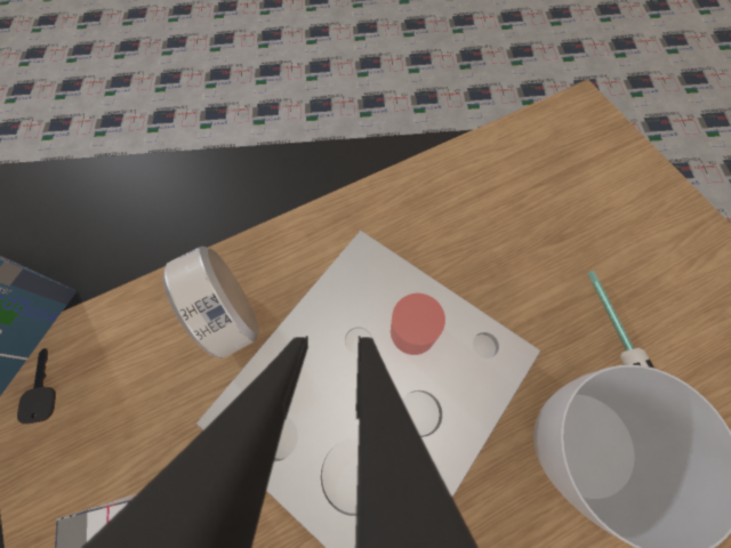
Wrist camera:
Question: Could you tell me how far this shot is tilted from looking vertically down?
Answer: 21°.

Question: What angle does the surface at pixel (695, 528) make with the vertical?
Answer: 4°.

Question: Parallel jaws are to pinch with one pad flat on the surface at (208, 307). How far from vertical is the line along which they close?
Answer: 28°.

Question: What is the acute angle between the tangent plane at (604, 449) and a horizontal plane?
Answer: 0°.

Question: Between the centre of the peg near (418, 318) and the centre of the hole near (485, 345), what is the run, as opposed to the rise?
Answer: 5.6 cm.

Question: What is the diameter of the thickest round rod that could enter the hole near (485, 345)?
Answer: 2.0 cm.

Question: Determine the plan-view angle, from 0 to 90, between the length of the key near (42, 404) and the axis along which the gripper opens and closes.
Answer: 81°.

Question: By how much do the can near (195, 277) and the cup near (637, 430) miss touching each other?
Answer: 21.4 cm.

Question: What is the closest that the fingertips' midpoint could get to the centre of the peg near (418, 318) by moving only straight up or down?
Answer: 5.7 cm.

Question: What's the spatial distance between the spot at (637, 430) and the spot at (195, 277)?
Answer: 34.0 cm.

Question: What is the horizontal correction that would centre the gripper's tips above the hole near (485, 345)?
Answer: 10.0 cm.

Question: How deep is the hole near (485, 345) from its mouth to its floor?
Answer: 0.9 cm.

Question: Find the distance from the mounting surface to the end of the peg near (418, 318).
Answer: 4.3 cm.

